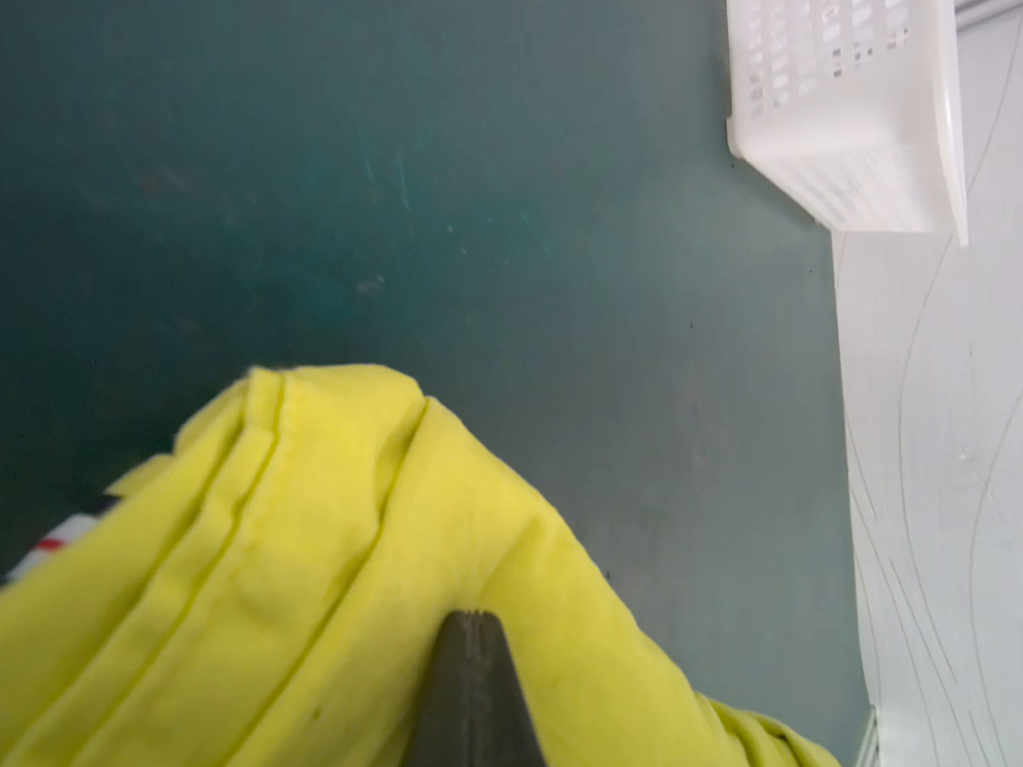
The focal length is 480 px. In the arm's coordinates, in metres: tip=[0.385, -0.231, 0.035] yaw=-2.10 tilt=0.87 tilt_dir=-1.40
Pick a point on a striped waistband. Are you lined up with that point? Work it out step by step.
Striped waistband: at (65, 537)
Going straight down, the gripper lands at: (390, 600)
Gap right in the image ≈ -0.062 m
Gap up in the image ≈ 0.027 m
Image right, in the arm's axes = (cos(yaw), sin(yaw)) = (cos(-2.10), sin(-2.10)) = (-0.505, -0.863)
Image up, in the arm's axes = (-sin(yaw), cos(yaw)) = (0.863, -0.505)
Move = gap right × image right + gap up × image up = -0.062 × (-0.505, -0.863) + 0.027 × (0.863, -0.505) = (0.055, 0.040) m
Target = tip + move = (0.385, -0.231) + (0.055, 0.040) = (0.440, -0.191) m
Length of the move = √(0.055² + 0.040²) = 0.068 m
Lined up (within 0.02 m)? 0.068 ≥ 0.02, so no
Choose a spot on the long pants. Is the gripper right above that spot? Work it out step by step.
Long pants: at (276, 589)
Going straight down, the gripper lands at: (390, 600)
Gap right in the image ≈ -0.037 m
Gap up in the image ≈ 0.017 m
Image right, in the arm's axes = (cos(yaw), sin(yaw)) = (cos(-2.10), sin(-2.10)) = (-0.505, -0.863)
Image up, in the arm's axes = (-sin(yaw), cos(yaw)) = (0.863, -0.505)
Move = gap right × image right + gap up × image up = -0.037 × (-0.505, -0.863) + 0.017 × (0.863, -0.505) = (0.033, 0.023) m
Target = tip + move = (0.385, -0.231) + (0.033, 0.023) = (0.418, -0.208) m
Length of the move = √(0.033² + 0.023²) = 0.040 m
Lined up (within 0.02 m)? 0.040 ≥ 0.02, so no
